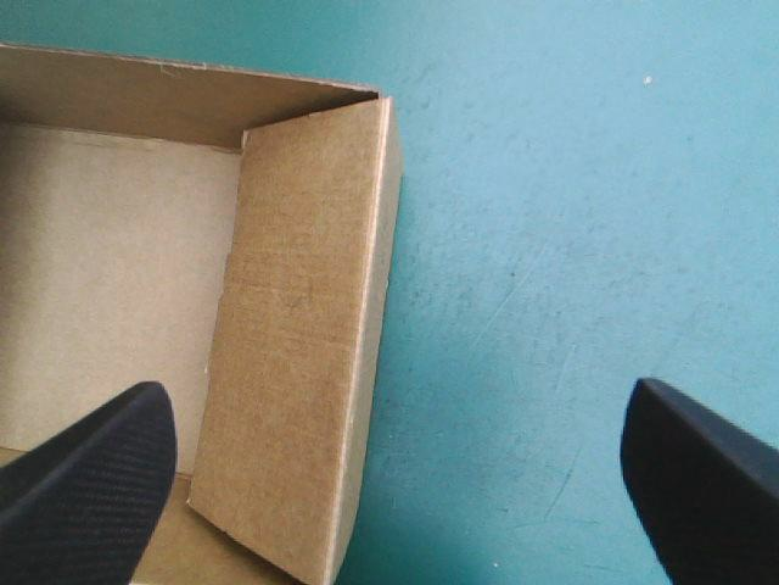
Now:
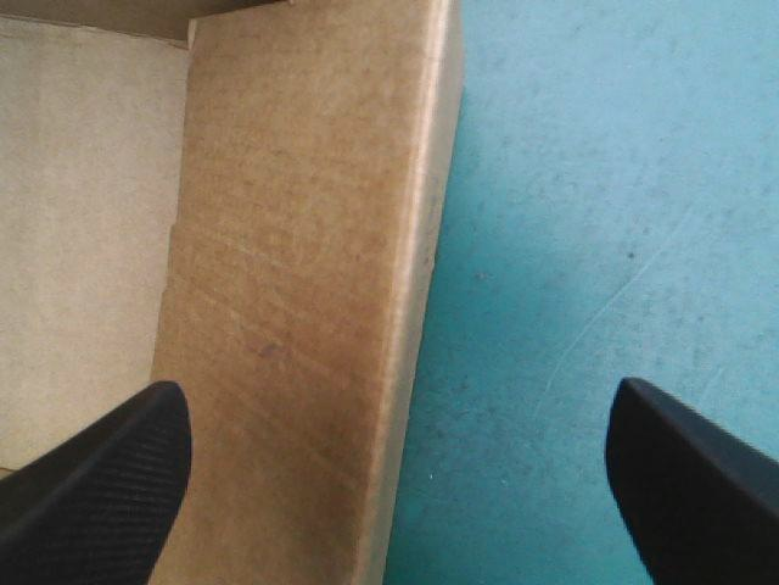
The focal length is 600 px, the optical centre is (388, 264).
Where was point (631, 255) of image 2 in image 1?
[512, 274]
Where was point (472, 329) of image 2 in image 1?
[414, 328]
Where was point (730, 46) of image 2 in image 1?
[561, 146]
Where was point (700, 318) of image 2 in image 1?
[559, 313]
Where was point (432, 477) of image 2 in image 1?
[391, 435]
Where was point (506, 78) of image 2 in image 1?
[428, 166]
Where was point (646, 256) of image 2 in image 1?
[522, 274]
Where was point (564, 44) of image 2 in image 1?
[462, 146]
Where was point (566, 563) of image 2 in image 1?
[486, 492]
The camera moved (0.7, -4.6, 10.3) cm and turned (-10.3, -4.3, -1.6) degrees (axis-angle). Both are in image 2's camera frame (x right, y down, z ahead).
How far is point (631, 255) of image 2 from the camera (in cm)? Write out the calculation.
Same point in image 1: (512, 274)
Lens distortion: small
Without the rotation = (512, 274) rotated by (10.3, 4.3, 1.6) degrees = (563, 169)
Parallax in y = 169 − 255 = -86 px
Pixels from centre = 169 − 264 = -95 px
Depth = (focal length × move down − pixels from centre × move ahead) ÷ parallax = (600 × (-4.6) − (-95) × 10.3) ÷ (-86) = (-2760 − (-978.5)) ÷ (-86) = -1781.5 ÷ (-86) = 20.7 cm
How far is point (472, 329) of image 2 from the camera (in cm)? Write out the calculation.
Same point in image 1: (414, 328)
Lens distortion: small
Without the rotation = (414, 328) rotated by (10.3, 4.3, 1.6) degrees = (459, 221)
Parallax in y = 221 − 329 = -108 px
Pixels from centre = 221 − 264 = -43 px
Depth = (focal length × move down − pixels from centre × move ahead) ÷ parallax = (600 × (-4.6) − (-43) × 10.3) ÷ (-108) = (-2760 − (-442.9)) ÷ (-108) = -2317.1 ÷ (-108) = 21.5 cm
